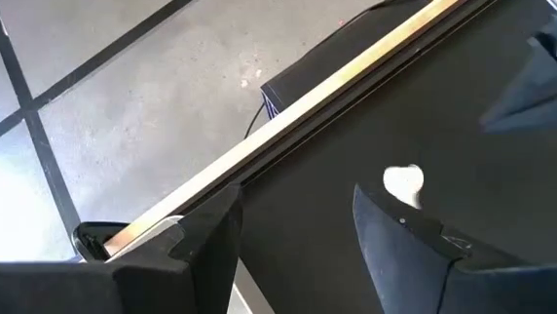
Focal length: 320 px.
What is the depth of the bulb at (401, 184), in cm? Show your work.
Actual size ~ 3.5 cm
Edge pixels: (384, 183), (421, 187)
Size in the image = sqrt((421 - 384)**2 + (187 - 183)**2) = 37 px
Depth = focal length * actual size / size in the image = 320 * 3.5 / 37 = 30.3 cm
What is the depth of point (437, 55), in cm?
33.8
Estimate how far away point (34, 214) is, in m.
1.33
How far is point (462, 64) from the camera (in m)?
0.33
